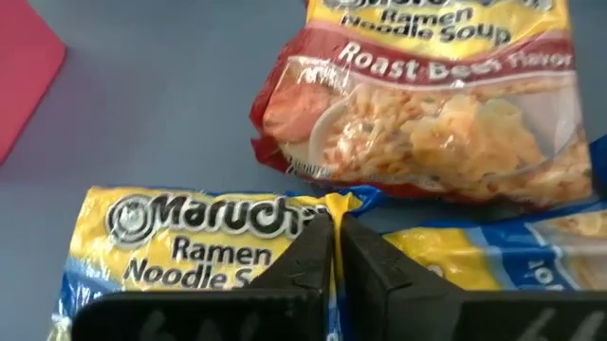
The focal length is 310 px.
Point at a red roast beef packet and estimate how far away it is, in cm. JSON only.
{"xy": [427, 104], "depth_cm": 11.0}
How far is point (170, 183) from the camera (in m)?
0.156
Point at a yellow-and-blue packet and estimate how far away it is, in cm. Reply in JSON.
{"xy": [190, 247], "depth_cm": 10.8}
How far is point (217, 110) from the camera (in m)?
0.170
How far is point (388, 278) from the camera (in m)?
0.063
